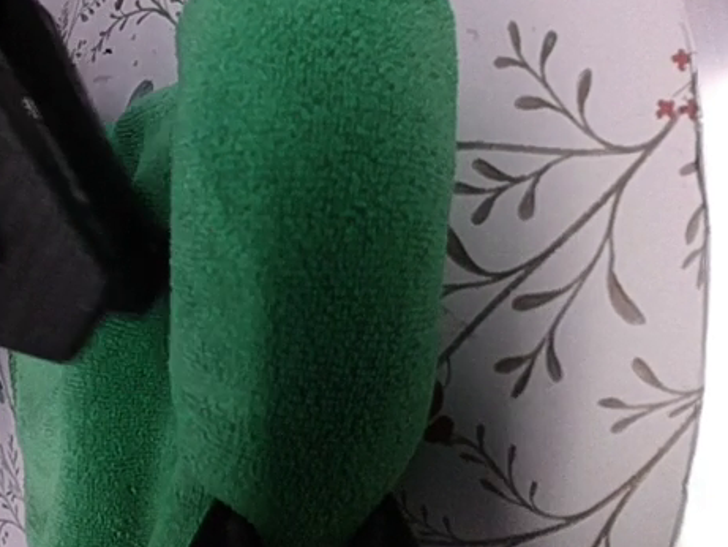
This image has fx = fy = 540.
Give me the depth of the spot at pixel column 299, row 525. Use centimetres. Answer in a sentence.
In this image, the depth of the spot at pixel column 299, row 525 is roughly 7 centimetres.
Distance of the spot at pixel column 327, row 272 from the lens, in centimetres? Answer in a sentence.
In this image, the depth of the spot at pixel column 327, row 272 is roughly 7 centimetres.
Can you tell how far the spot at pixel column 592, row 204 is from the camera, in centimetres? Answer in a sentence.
Seen from the camera, the spot at pixel column 592, row 204 lies at a depth of 9 centimetres.
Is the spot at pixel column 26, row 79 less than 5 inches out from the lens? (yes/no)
Yes.
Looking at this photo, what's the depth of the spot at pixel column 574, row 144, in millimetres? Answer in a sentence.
The camera is separated from the spot at pixel column 574, row 144 by 95 millimetres.
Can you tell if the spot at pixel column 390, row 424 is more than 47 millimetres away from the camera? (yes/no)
Yes.
